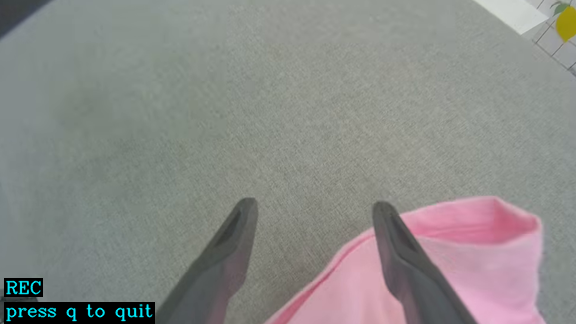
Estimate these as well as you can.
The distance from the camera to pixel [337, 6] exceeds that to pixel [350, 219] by 10.1cm.
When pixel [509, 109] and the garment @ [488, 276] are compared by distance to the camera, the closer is the garment @ [488, 276].
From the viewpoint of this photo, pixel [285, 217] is 19.6cm away.
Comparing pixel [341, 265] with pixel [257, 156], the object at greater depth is pixel [257, 156].
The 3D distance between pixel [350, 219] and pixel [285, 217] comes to 4.3cm.
